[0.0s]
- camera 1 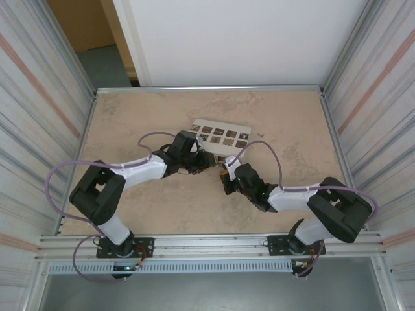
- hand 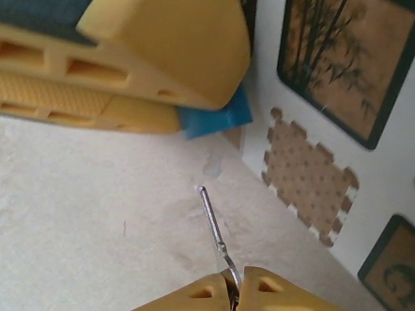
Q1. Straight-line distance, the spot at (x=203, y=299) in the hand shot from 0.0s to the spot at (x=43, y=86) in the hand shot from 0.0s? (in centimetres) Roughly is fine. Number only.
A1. 6

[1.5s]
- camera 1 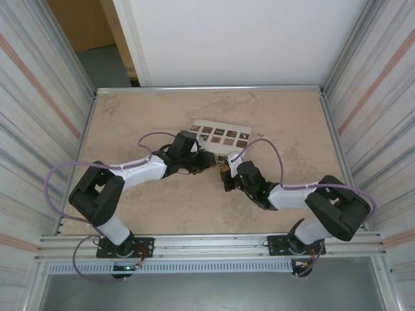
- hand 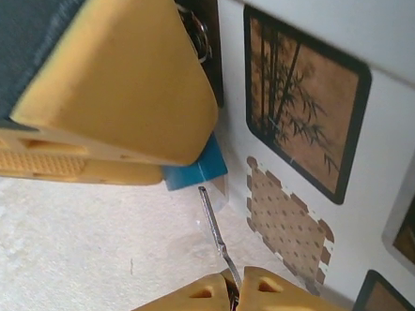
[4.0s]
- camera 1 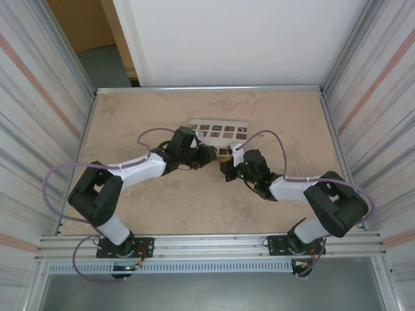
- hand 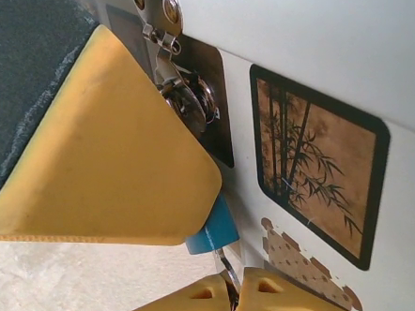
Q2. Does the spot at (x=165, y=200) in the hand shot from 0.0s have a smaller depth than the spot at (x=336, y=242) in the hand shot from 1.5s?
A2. No.

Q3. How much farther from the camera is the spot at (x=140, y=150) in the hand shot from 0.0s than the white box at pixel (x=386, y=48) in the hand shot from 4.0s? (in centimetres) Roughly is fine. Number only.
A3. 15

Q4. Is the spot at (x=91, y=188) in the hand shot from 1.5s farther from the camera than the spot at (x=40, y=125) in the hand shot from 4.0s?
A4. Yes.

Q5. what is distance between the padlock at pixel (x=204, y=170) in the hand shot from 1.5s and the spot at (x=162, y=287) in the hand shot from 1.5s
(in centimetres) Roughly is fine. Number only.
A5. 9

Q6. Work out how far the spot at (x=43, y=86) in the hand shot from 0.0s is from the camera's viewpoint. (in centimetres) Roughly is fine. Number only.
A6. 8

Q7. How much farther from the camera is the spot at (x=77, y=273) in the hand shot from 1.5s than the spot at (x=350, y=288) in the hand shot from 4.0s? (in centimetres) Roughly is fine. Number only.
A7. 11

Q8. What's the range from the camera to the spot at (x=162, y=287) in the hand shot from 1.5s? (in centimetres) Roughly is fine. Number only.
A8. 16

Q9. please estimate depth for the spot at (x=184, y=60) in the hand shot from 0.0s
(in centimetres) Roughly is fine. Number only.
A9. 7

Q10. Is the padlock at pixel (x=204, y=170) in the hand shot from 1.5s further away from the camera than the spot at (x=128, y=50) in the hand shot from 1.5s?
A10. Yes.

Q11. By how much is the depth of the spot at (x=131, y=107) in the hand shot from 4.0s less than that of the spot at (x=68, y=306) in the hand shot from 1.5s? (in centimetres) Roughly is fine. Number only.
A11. 11

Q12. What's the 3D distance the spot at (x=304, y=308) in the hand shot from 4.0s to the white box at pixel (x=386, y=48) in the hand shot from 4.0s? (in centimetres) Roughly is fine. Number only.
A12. 5

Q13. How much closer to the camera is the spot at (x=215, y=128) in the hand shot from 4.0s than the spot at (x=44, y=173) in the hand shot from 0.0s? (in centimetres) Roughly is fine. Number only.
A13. 11

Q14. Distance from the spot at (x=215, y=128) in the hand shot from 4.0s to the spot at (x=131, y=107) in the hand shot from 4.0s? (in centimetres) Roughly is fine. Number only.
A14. 2

